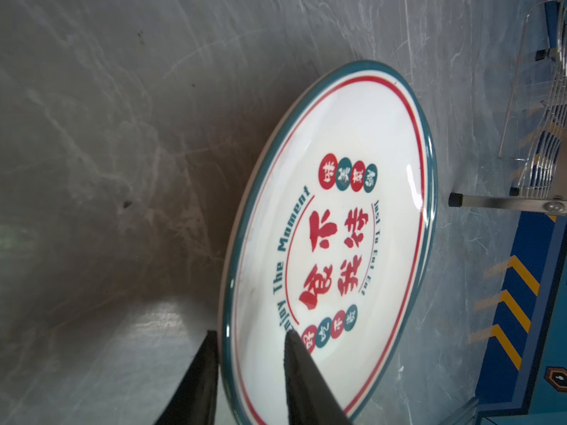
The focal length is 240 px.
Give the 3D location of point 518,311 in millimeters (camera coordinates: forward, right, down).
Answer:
(647, 552, 221)

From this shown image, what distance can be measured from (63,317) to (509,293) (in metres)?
0.872

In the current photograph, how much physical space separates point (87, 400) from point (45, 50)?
0.401 ft

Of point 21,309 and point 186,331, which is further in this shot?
point 186,331

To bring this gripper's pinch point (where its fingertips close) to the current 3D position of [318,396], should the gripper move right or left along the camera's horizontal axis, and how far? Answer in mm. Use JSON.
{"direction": "right", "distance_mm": 21}

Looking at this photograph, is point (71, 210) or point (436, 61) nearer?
point (71, 210)

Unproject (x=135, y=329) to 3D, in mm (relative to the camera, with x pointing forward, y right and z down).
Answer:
(97, -65, 48)

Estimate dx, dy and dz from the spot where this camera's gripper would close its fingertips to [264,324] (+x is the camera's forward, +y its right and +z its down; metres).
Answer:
(0.017, 0.003, 0.001)

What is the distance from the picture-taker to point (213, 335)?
8.6cm

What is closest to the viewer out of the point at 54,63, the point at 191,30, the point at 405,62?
the point at 54,63

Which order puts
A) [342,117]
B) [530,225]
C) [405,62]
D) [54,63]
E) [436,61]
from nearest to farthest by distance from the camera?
[54,63] < [342,117] < [405,62] < [436,61] < [530,225]

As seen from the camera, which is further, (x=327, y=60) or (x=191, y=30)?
(x=327, y=60)

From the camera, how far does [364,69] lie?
0.399ft

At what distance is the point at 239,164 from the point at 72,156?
67 mm

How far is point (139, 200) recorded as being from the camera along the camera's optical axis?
0.297ft

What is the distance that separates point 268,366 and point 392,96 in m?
0.154

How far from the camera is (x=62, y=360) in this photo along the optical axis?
81mm

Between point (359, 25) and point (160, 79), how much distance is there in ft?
0.455

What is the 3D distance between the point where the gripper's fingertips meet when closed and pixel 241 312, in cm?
1.3

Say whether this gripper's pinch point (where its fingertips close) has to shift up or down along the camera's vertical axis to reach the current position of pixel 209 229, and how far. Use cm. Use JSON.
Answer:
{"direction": "up", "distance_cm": 4.1}

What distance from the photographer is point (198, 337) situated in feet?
0.387

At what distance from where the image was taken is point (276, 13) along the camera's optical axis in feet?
0.391

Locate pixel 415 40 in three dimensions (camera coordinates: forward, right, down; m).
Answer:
(0.210, 0.107, -0.133)

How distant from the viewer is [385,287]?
203 millimetres

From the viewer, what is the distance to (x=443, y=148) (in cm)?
28.3

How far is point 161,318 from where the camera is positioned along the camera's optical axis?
0.104 metres

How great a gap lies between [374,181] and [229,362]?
13.9 cm
